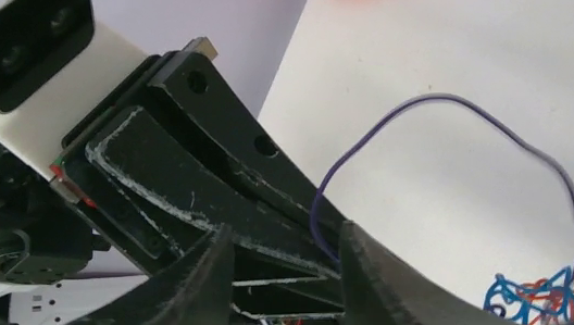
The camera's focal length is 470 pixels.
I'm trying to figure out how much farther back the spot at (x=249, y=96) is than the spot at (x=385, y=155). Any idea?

about 27.1 centimeters

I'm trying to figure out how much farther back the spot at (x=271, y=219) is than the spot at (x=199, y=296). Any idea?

about 7.4 centimeters

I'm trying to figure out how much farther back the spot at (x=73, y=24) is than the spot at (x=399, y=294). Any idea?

about 7.1 centimeters

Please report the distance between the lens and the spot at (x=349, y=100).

about 59.6 centimeters

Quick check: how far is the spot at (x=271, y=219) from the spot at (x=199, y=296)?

about 7.5 centimeters

